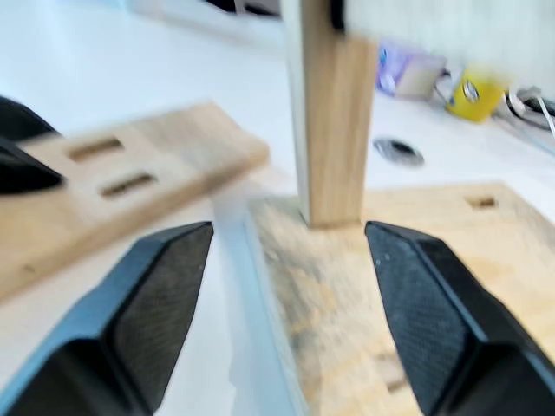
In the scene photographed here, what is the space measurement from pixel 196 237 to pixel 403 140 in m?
0.316

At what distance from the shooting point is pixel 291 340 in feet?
0.347

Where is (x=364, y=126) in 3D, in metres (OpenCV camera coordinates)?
(0.040, -0.046, 0.129)

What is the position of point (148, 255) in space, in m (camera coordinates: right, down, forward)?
(-0.035, 0.009, 0.068)

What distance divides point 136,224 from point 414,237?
0.148 metres

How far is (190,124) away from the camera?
215mm

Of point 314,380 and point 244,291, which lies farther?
point 244,291

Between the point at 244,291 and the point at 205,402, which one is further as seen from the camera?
the point at 244,291

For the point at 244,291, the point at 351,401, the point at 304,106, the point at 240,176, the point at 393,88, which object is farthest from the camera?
the point at 393,88

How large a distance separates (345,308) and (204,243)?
70mm

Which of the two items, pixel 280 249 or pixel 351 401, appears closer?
pixel 351 401

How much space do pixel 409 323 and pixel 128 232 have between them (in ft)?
0.494

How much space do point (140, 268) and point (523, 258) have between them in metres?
0.216

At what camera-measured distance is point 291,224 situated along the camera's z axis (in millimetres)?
154

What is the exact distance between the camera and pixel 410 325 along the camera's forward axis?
7.0cm

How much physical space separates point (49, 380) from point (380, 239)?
0.089 metres

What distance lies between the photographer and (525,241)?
181 mm

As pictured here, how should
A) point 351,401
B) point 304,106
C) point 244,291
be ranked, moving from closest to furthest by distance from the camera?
point 351,401 < point 304,106 < point 244,291

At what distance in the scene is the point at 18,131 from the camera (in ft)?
0.543

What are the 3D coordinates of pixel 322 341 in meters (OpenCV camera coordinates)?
(0.016, 0.049, 0.108)

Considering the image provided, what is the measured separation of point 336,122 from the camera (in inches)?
4.85

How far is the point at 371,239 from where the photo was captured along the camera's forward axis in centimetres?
9.8

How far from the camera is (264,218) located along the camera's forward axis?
15.3cm
